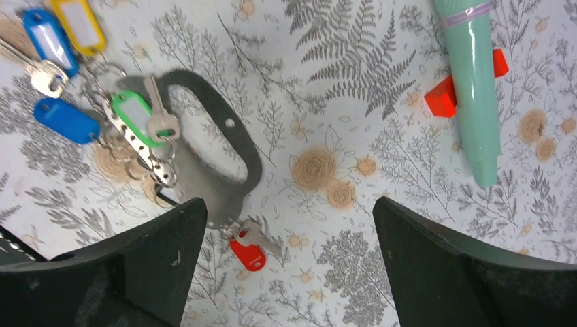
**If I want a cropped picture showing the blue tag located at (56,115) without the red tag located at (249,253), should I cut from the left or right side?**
right

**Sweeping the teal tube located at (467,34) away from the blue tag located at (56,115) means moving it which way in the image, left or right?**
right

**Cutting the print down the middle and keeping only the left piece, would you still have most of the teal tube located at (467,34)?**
no

